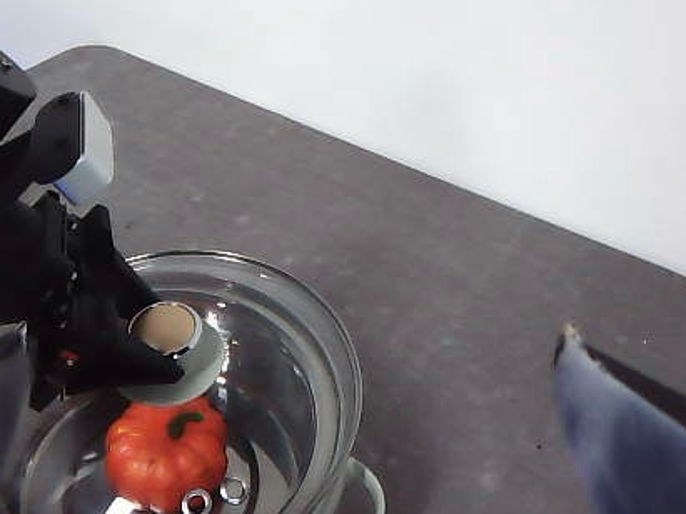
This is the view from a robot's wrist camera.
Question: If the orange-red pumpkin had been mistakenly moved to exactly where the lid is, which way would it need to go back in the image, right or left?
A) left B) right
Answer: A

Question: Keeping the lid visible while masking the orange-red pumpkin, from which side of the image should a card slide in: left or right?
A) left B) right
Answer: A

